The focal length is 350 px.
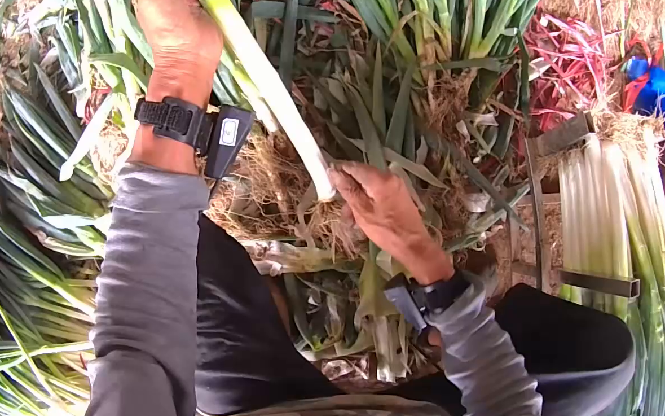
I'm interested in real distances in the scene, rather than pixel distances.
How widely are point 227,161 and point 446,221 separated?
544mm

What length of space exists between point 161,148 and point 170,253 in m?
0.093

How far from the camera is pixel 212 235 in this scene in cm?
35.5

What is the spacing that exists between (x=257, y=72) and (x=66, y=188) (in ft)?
2.281

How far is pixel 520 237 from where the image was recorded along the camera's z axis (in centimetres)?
76.4

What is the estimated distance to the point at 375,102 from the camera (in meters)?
0.697

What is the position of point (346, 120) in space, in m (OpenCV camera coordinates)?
(0.034, -0.189, 0.740)

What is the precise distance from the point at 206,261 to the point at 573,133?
60.6 cm

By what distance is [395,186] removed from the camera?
37.7cm

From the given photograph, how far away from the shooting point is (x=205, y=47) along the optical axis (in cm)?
27.6

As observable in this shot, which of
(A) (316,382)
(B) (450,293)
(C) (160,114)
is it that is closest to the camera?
(C) (160,114)

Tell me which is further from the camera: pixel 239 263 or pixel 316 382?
pixel 316 382

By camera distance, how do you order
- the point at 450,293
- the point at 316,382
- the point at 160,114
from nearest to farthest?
the point at 160,114
the point at 450,293
the point at 316,382

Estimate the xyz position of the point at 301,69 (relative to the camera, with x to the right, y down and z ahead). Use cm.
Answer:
(-6.4, -31.7, 74.7)

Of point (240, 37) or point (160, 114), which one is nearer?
point (160, 114)

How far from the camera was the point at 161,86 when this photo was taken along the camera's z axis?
0.855ft

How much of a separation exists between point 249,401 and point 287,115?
13.79 inches

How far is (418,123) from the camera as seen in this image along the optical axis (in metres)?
0.706

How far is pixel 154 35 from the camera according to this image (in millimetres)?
241

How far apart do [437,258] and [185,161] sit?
275 mm

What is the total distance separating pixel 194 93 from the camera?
0.928 feet

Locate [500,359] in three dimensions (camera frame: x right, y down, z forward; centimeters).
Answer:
(18.8, 15.9, 32.0)
